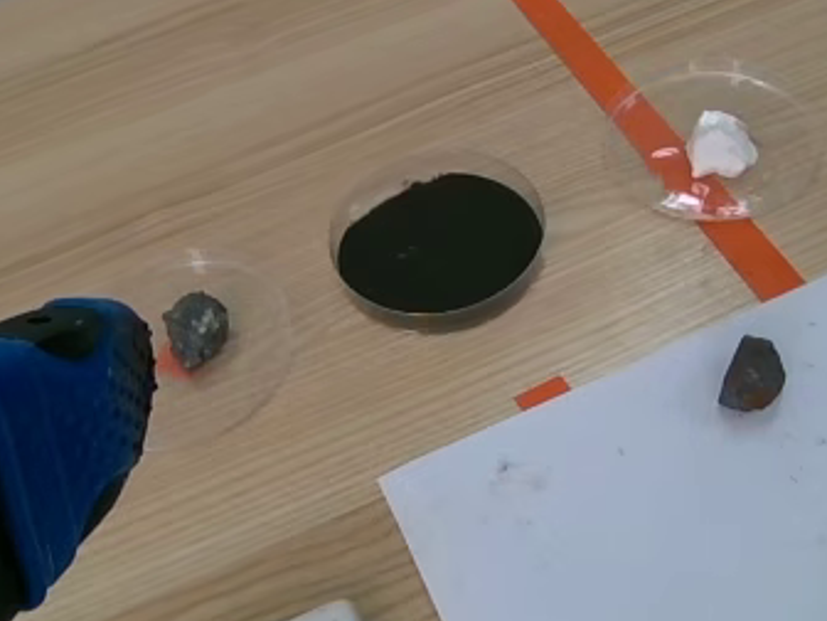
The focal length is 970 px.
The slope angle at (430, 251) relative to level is 2 degrees.
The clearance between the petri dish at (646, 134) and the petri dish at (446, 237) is 3.4 centimetres.
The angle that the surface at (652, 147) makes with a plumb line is 89 degrees.
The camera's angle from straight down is 38 degrees.
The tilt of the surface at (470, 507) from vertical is 88 degrees.
